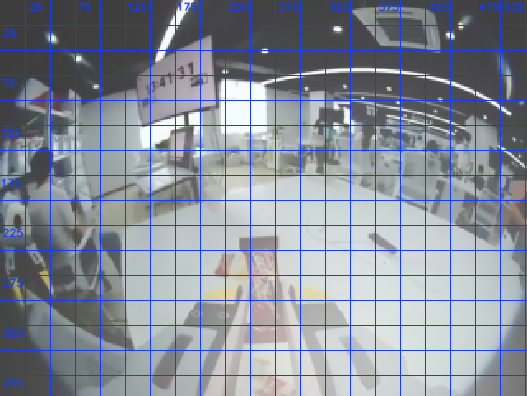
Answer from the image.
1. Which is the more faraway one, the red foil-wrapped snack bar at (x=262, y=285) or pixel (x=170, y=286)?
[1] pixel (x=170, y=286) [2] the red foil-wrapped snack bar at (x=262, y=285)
[1]
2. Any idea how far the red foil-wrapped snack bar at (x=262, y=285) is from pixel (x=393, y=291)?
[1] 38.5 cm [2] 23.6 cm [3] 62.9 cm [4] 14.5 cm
[1]
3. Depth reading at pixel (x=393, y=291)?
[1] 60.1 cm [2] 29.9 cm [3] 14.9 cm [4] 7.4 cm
[2]
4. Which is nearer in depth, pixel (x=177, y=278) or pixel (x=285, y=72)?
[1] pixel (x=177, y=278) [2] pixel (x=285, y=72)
[1]
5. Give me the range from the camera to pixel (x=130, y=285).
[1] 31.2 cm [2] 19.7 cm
[1]
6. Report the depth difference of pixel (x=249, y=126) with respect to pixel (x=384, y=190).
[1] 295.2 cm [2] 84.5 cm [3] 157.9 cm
[1]
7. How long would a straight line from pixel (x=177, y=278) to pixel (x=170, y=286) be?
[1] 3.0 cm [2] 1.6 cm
[1]
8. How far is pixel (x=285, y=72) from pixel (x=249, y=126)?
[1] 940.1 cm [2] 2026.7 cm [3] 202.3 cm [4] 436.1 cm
[3]
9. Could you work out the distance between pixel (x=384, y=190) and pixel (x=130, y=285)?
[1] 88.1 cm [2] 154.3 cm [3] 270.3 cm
[3]
